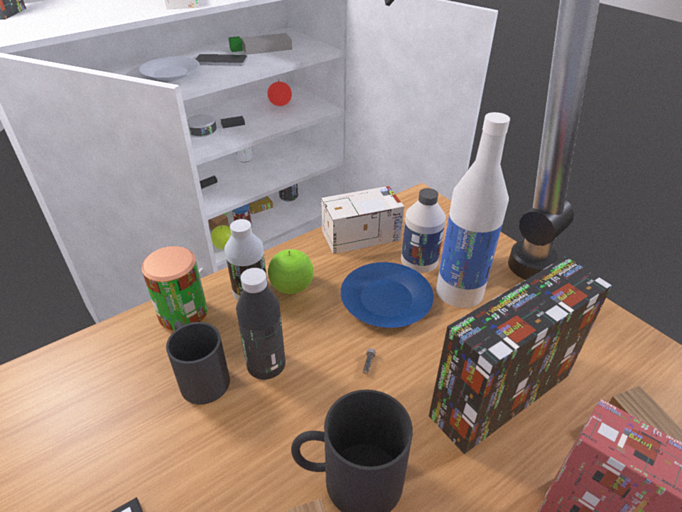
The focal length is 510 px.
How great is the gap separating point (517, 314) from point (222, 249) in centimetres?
123.2

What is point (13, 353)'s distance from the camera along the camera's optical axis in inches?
62.09

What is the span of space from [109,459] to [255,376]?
0.198 metres

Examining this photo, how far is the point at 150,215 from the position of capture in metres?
1.046

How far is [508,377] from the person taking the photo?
54.9 cm

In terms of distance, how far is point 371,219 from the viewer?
0.873m

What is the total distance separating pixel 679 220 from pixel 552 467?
77.47 inches

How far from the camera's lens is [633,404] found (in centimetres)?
62.0

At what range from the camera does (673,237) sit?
6.680 feet

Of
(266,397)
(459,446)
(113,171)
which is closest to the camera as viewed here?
(459,446)

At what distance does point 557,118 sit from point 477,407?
40.9 centimetres

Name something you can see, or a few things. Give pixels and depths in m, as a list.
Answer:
- bolt (368, 362): 0.704 m

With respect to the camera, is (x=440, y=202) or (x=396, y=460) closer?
(x=396, y=460)

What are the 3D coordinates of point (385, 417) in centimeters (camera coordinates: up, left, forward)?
(-18.1, -5.0, 56.8)

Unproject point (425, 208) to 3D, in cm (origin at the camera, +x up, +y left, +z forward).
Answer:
(7.5, -13.3, 79.6)

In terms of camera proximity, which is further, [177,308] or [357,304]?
[357,304]

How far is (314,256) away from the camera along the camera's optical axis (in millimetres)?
892

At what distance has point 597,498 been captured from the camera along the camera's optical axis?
1.564 feet
